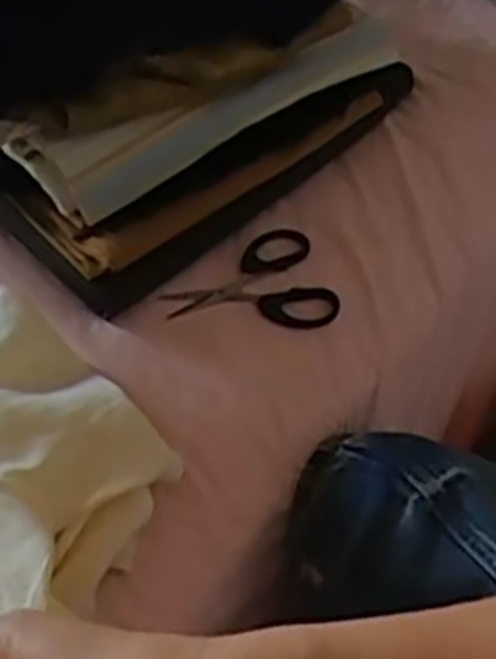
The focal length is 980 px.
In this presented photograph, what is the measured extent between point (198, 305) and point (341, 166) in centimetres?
15.3

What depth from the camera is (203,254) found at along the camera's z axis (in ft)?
1.946

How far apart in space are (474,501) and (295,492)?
100mm

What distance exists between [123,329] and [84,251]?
5.0 cm

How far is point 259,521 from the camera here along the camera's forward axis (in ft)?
1.759

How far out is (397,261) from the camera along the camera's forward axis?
2.094 feet

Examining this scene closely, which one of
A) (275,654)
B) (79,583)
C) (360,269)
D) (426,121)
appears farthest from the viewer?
(426,121)

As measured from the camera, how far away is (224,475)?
0.529 metres

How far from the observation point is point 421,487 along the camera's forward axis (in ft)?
1.725

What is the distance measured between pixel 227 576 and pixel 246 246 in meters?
0.207

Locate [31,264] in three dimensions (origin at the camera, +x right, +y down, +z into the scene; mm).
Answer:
(-125, -38, 569)

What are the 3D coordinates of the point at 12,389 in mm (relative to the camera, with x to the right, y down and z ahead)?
(-114, 29, 479)

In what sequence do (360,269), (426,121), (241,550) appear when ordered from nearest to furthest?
(241,550) < (360,269) < (426,121)

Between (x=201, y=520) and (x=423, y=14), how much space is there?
456 mm

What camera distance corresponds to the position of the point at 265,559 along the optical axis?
0.534m

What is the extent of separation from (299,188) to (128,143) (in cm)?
14.7

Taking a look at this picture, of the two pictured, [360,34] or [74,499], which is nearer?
[74,499]

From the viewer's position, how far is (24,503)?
430 mm

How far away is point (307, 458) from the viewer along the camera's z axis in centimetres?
56.6

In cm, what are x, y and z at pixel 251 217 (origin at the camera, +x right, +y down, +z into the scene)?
(0.2, -7.2, 62.5)

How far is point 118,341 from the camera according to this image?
549 mm

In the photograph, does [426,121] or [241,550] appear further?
[426,121]

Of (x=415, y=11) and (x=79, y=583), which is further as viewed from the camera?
(x=415, y=11)
